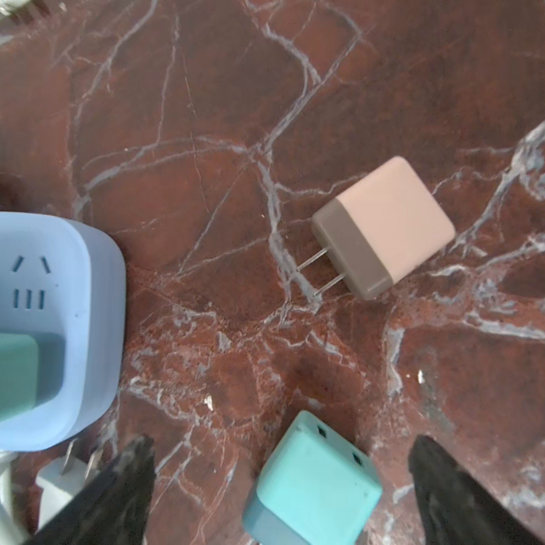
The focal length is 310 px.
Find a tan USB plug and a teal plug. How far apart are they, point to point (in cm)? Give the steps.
Tan USB plug: pixel (382, 228), depth ≈ 12.3 cm
Teal plug: pixel (312, 500), depth ≈ 12.1 cm
Offset in the image plane ≈ 10.4 cm
Depth offset = 12.3 - 12.1 = 0.2 cm
Distance = sqrt(offset in the image plane^2 + depth offset^2) = sqrt(10.4^2 + 0.2^2) = 10.4 cm
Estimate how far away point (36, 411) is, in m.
0.129
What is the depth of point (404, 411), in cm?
14.4
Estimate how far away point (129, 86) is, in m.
0.170
